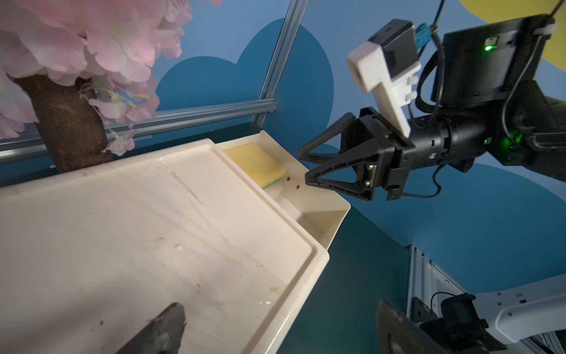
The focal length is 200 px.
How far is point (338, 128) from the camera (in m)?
0.240
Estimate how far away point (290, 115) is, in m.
0.711
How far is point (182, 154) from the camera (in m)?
0.193
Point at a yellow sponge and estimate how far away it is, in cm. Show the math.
Position in the image: (258, 164)
Edges: (240, 146), (277, 181)
Apparent size = √((277 - 240)² + (181 - 146)²) = 51 px
Physical size ≈ 7.5 cm
Depth = focal length × physical size / apparent size = 200 × 7.5 / 51 = 29.4 cm
